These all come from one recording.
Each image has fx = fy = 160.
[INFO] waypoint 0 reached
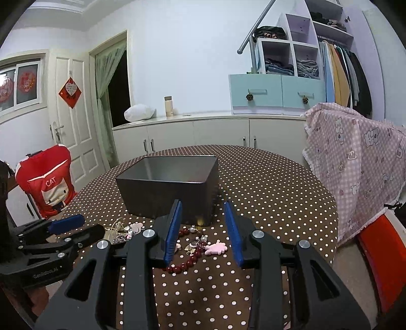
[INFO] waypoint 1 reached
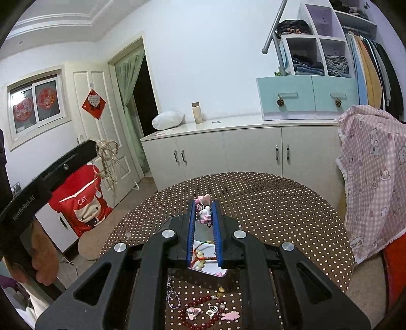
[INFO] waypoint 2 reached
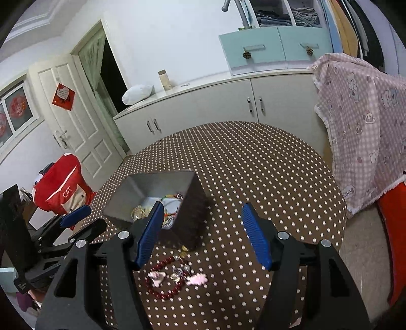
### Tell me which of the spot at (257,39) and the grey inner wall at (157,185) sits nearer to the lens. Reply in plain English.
It's the grey inner wall at (157,185).

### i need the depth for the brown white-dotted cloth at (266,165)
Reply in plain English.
Around 27 cm.

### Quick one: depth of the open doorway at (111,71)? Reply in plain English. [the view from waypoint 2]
Depth: 165 cm.

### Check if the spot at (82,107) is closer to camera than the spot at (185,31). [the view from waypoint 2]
nope

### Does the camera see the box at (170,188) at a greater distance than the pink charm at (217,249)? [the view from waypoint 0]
yep

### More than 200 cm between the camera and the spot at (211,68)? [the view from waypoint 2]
nope

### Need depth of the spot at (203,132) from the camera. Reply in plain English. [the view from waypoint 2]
It's 46 cm away.

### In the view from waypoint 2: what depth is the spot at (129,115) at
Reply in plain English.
112 cm, roughly.

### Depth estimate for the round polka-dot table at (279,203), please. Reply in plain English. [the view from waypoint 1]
Looks like 34 cm.

